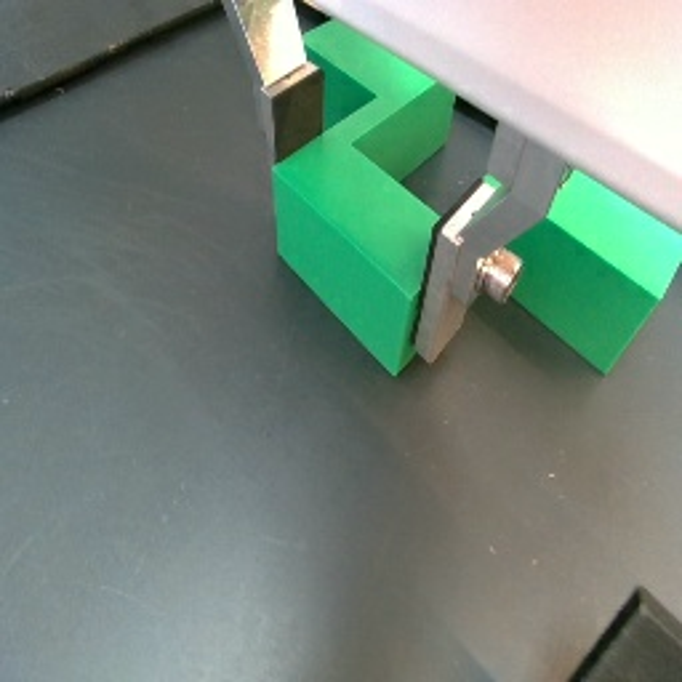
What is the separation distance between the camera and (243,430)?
0.128 meters

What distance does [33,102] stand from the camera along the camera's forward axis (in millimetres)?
207

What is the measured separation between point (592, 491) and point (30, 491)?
163mm

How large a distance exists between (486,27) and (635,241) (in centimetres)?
11.8

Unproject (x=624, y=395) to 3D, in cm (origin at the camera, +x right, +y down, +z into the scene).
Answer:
(9.9, 1.3, 14.0)

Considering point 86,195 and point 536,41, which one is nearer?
point 536,41

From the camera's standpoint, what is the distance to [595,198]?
158 mm

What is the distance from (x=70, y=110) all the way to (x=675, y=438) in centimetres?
27.5

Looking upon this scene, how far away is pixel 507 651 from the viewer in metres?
0.103

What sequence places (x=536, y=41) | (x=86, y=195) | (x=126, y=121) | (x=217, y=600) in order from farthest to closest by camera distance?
(x=126, y=121) > (x=86, y=195) > (x=217, y=600) > (x=536, y=41)

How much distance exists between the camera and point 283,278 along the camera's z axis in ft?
0.520

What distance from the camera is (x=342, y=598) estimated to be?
0.107 metres

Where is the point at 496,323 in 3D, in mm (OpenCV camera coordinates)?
(60, -6, 153)

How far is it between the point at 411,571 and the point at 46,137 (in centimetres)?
21.3

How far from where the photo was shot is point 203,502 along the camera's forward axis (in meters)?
0.117

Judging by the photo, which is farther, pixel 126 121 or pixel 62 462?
pixel 126 121

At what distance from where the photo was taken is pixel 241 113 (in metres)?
0.210

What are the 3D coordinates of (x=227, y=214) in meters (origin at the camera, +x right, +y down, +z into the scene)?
(-0.044, -0.041, 0.174)

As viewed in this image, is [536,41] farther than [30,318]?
No

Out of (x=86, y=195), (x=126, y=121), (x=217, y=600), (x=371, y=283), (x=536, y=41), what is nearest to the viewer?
(x=536, y=41)

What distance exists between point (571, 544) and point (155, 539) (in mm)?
115

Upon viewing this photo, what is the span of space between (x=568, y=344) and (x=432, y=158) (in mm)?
92

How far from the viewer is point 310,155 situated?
6.29 inches
